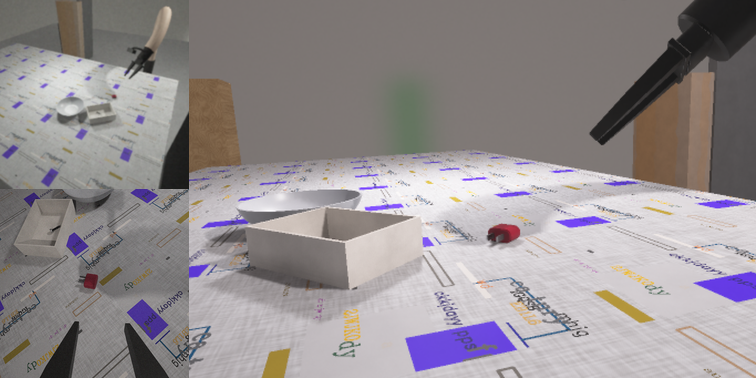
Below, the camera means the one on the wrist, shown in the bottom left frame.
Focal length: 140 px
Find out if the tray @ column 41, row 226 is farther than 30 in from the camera no
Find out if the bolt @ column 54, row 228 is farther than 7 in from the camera yes
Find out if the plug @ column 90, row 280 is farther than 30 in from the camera no
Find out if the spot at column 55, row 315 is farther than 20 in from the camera no
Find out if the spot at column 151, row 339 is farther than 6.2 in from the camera yes
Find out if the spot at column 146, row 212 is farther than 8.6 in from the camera yes
